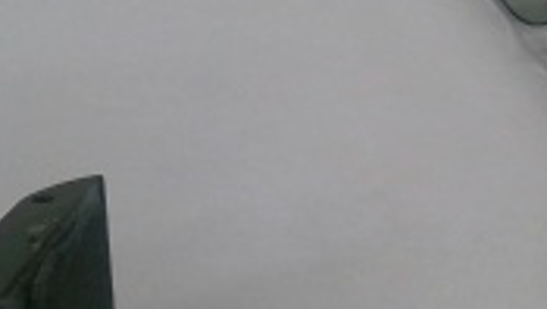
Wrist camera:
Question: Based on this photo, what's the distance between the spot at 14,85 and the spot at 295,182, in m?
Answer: 0.078

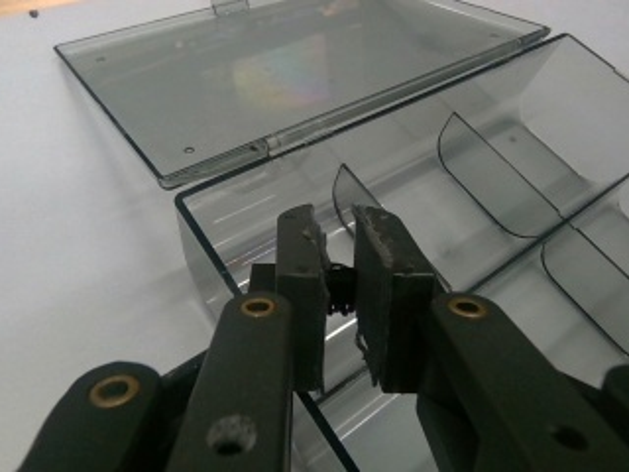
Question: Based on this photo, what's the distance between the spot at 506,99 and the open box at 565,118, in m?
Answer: 0.028

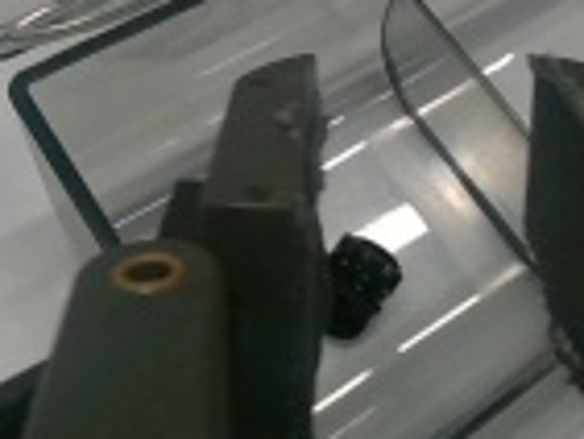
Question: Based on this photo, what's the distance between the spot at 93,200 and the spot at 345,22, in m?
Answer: 0.061

